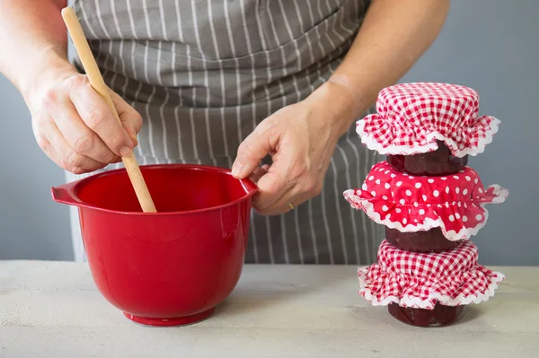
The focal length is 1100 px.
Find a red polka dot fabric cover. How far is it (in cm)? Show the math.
Location: (425, 201)
Endpoints: (344, 194), (502, 201)
Apparent size = sqrt((502 - 344)**2 + (201 - 194)**2) = 158 px
True size ~ 15.8 cm
Distance = focal length * true size / apparent size = 1100 * 15.8 / 158 = 110.0 cm
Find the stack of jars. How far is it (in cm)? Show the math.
Location: (427, 203)
Endpoints: (427, 82), (427, 325)
Apparent size = 325 - 82 = 243 px
True size ~ 24.4 cm
Distance = focal length * true size / apparent size = 1100 * 24.4 / 243 = 110.5 cm
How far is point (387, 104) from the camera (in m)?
1.098
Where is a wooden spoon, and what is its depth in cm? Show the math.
Location: (105, 95)
Endpoints: (66, 7), (152, 212)
Apparent size = sqrt((152 - 66)**2 + (212 - 7)**2) = 222 px
True size ~ 22.7 cm
Distance = focal length * true size / apparent size = 1100 * 22.7 / 222 = 112.5 cm
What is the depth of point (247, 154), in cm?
118.7
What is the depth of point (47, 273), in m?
1.298
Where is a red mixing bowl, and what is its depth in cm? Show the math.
Location: (163, 240)
Endpoints: (54, 198), (244, 250)
Apparent size = sqrt((244 - 54)**2 + (250 - 198)**2) = 197 px
True size ~ 20.0 cm
Distance = focal length * true size / apparent size = 1100 * 20.0 / 197 = 111.7 cm
